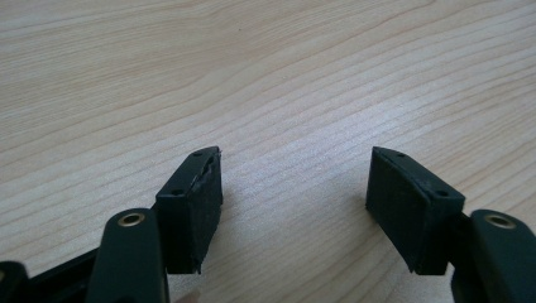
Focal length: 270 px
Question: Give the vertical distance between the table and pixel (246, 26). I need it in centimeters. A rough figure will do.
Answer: 0 cm

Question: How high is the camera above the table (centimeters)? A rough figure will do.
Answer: 10 cm

